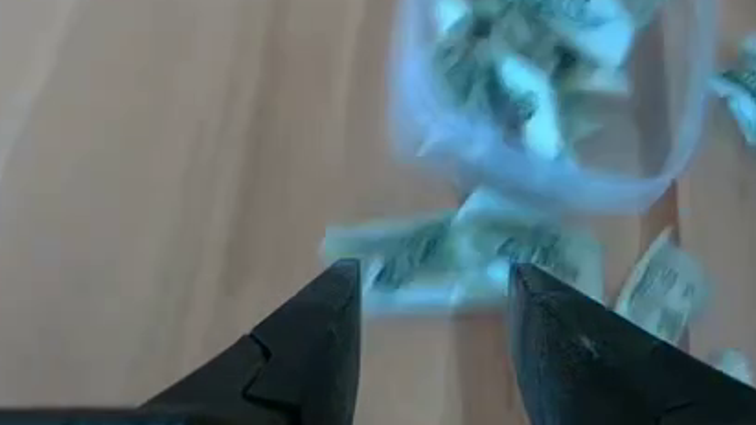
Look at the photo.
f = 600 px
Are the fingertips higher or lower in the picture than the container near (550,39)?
The fingertips are lower in the picture.
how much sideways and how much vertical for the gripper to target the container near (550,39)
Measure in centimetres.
Jog 4.5 cm to the right and 3.5 cm up.
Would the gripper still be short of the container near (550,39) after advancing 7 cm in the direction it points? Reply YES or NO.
YES.
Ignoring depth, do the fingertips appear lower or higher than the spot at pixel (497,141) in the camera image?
In the camera image, the fingertips appear lower than the spot at pixel (497,141).
